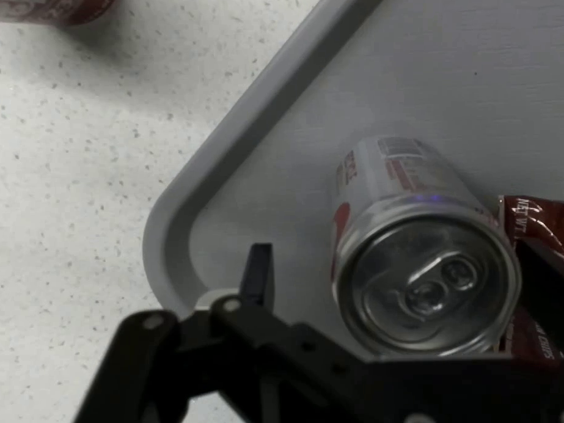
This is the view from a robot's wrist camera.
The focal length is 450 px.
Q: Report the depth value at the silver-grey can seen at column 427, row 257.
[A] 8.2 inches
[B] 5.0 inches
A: B
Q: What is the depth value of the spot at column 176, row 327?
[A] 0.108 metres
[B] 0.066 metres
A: A
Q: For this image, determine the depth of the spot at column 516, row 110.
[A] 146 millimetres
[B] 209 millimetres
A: B
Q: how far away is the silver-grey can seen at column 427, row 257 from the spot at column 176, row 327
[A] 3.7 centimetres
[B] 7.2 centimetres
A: B
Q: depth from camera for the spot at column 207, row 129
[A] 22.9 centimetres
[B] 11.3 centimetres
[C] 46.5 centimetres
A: A
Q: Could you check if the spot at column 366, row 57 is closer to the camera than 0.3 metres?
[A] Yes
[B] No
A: A
